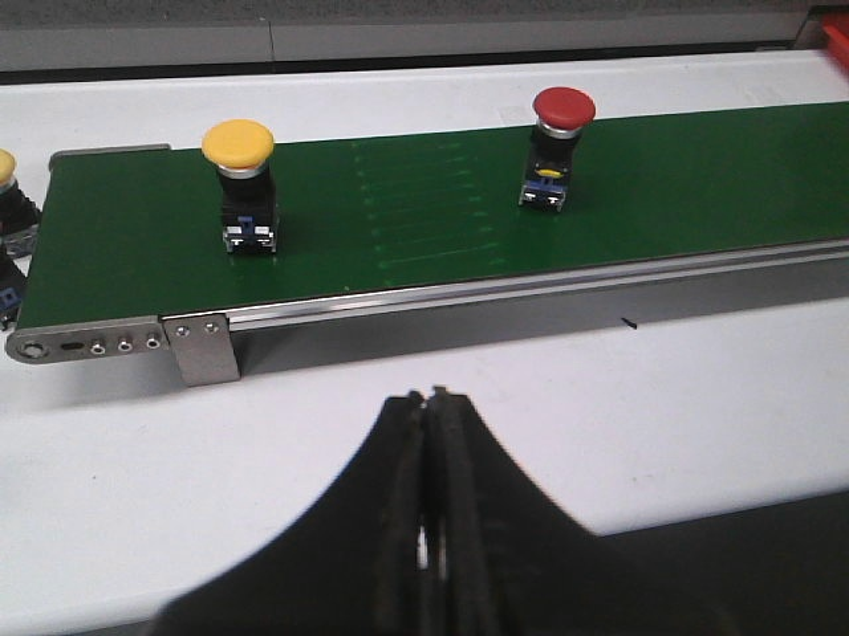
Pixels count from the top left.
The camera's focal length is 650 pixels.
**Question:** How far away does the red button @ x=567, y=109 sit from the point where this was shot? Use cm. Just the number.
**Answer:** 38.3

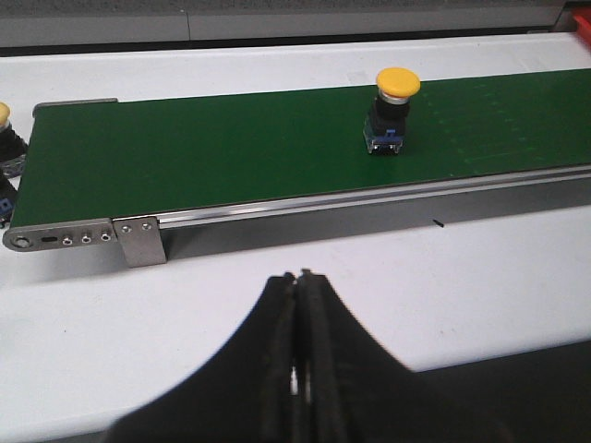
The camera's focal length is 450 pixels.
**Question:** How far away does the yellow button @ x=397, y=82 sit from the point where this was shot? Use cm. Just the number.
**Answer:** 38.3

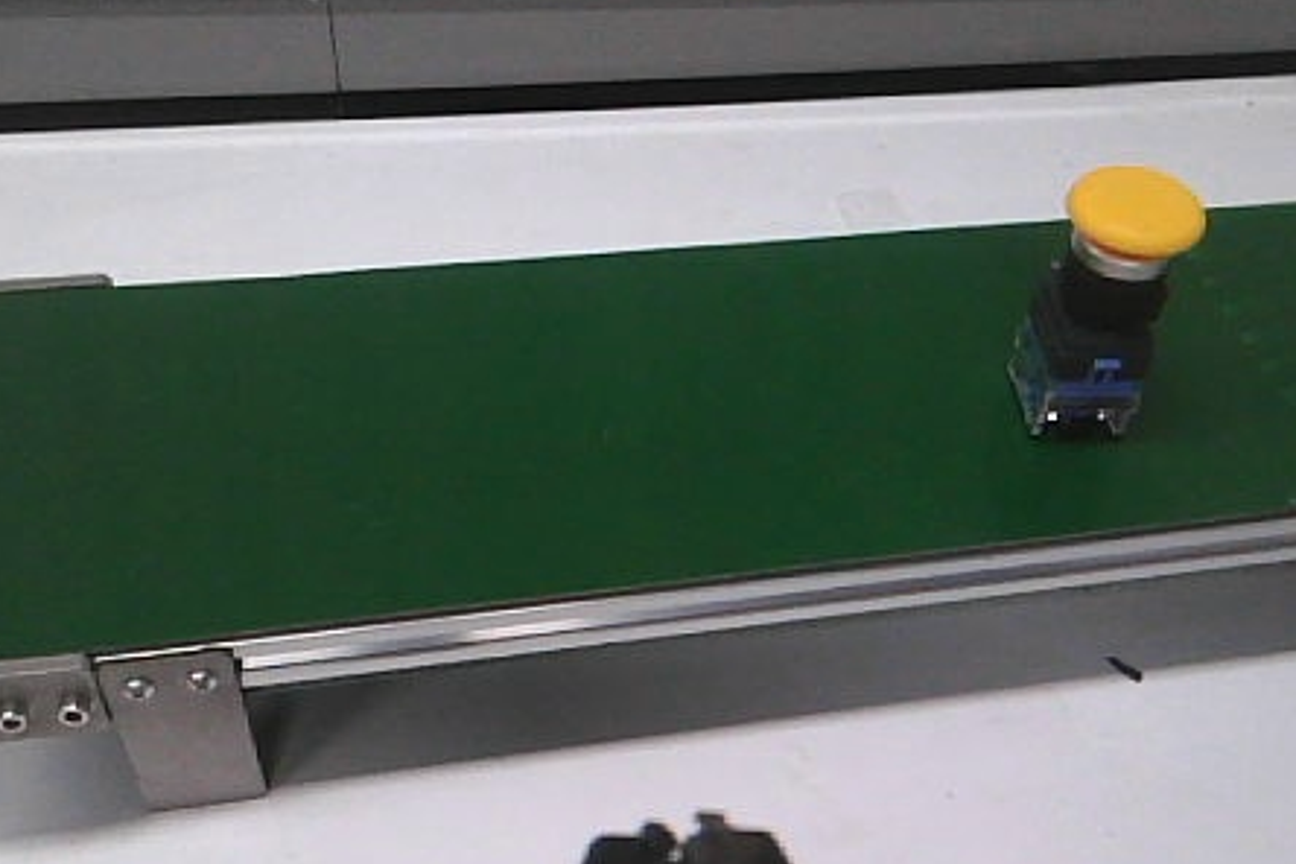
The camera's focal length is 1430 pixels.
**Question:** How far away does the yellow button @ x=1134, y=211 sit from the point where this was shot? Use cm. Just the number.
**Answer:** 39.6

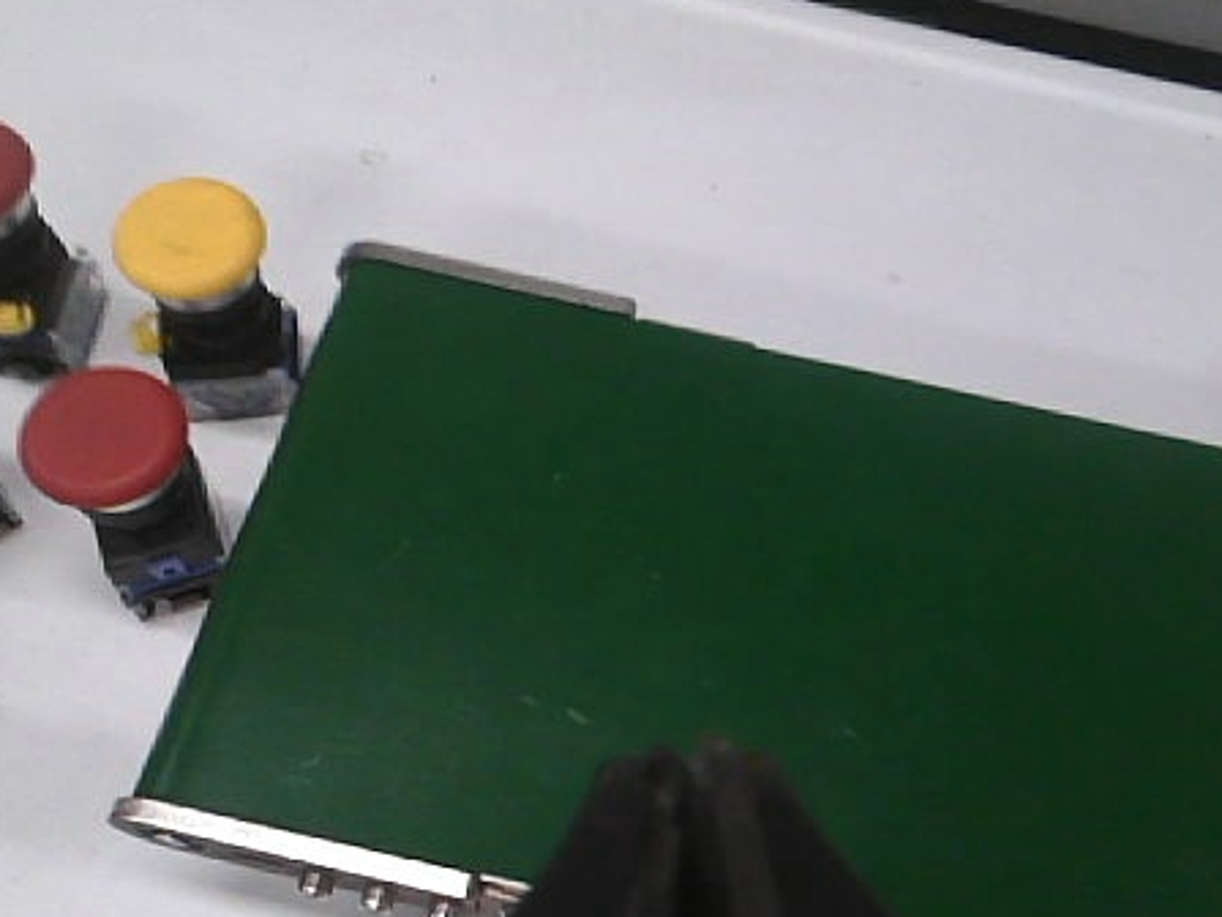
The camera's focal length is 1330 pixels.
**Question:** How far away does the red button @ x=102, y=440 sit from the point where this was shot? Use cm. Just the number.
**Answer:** 31.7

